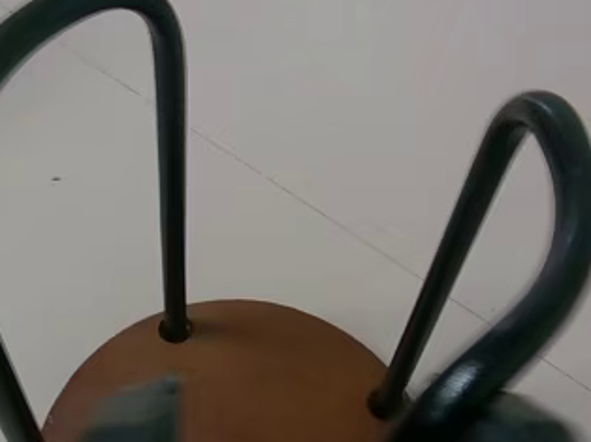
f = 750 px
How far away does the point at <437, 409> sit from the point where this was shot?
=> 80 mm
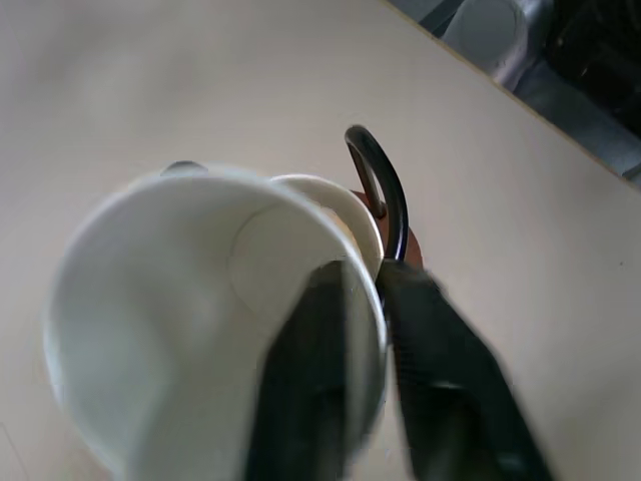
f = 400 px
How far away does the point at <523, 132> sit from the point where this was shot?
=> 247 mm
